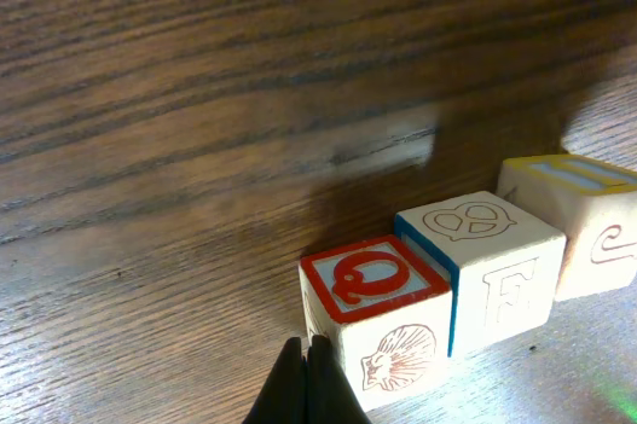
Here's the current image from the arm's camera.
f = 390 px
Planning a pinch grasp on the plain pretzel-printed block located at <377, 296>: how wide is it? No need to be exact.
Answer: roughly 3 cm
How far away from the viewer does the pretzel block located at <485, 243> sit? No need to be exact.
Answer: roughly 9 cm
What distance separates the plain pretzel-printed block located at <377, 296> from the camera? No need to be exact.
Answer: roughly 9 cm
